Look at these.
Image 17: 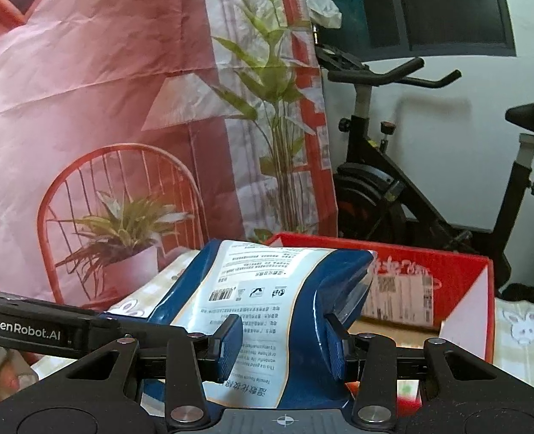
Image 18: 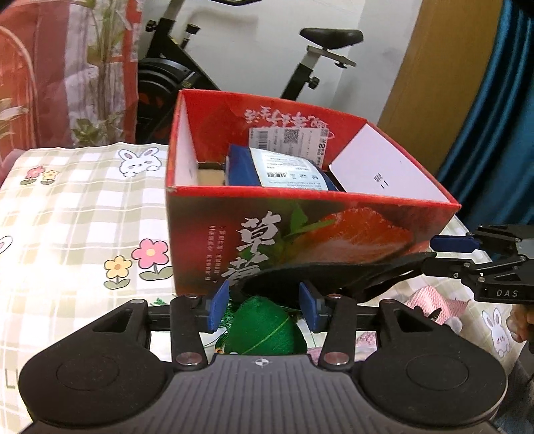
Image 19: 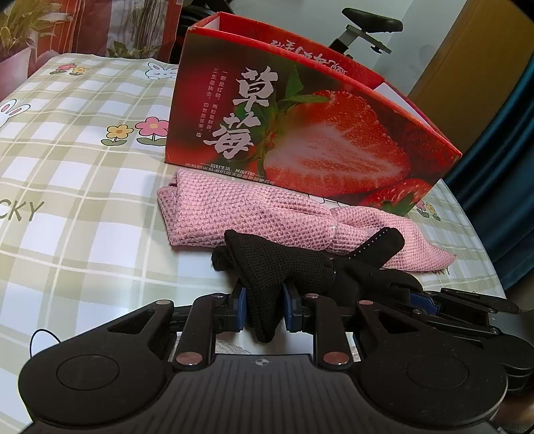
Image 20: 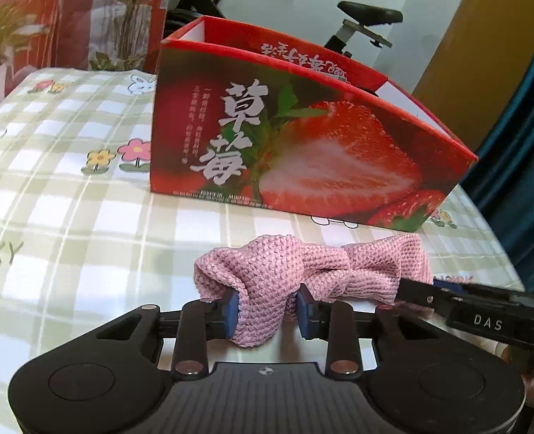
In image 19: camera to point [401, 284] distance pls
Depth: 174 millimetres.

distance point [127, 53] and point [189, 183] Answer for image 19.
Just about 715 millimetres.

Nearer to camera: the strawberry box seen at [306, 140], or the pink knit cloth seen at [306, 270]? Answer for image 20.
I'd say the pink knit cloth.

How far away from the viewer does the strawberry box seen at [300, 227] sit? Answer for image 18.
I'd estimate 177 millimetres.

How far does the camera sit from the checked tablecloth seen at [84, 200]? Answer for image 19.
I'd estimate 163 millimetres.

